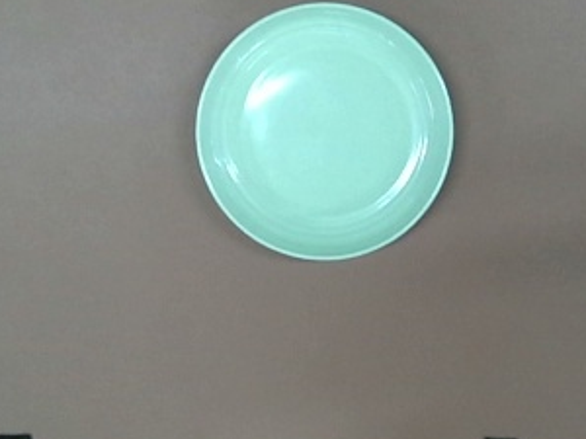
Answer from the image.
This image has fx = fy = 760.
The distance between the camera and pixel column 456, row 393 comes out to 64.1 cm.
The distance between the lens and pixel column 583, row 363 is 63.0 cm.
The estimated distance from pixel column 200, row 289 to pixel column 571, row 129 is 33.0 cm.
From where the picture was taken, pixel column 571, row 129 is about 59.9 cm away.
The z-distance from the camera to pixel column 208, row 90 is 59.0 cm.
Looking through the camera, pixel column 532, row 235 is about 61.5 cm away.
From the lens, pixel column 200, row 289 is about 64.0 cm away.
